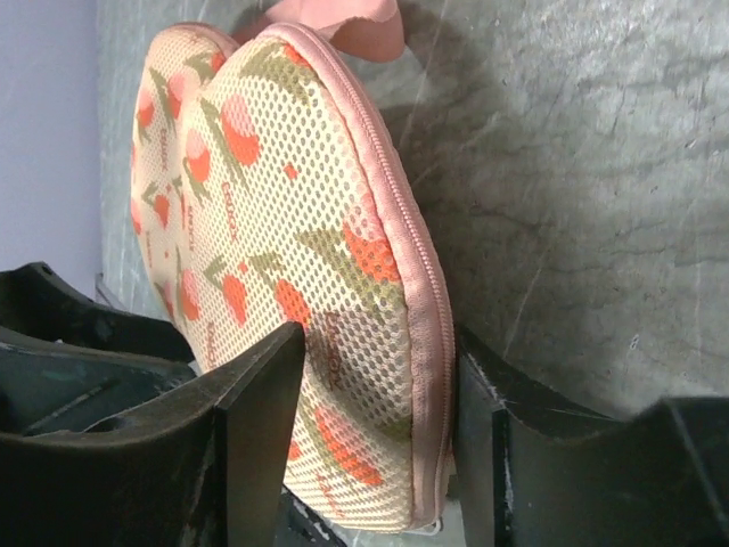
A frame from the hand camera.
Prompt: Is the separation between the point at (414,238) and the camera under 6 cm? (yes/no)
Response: No

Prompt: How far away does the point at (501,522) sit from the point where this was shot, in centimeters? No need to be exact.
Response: About 7 cm

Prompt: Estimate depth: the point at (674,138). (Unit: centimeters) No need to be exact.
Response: About 11 cm

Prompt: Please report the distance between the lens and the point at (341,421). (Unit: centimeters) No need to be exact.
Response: About 15 cm

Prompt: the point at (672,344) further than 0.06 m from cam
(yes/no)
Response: Yes

